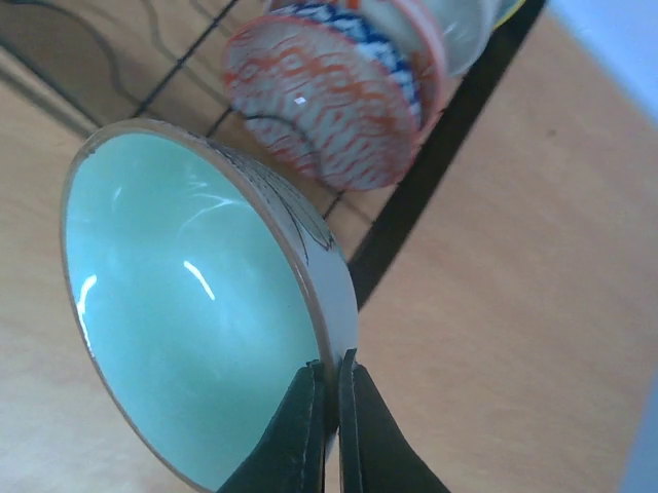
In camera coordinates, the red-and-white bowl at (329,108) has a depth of 214 mm.
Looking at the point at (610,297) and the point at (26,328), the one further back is the point at (610,297).
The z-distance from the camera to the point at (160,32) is 251 mm.
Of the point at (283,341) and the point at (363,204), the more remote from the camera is the point at (363,204).
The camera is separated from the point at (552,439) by 389 mm.
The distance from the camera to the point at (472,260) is 349 mm.
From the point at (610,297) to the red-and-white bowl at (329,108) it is 384 mm.
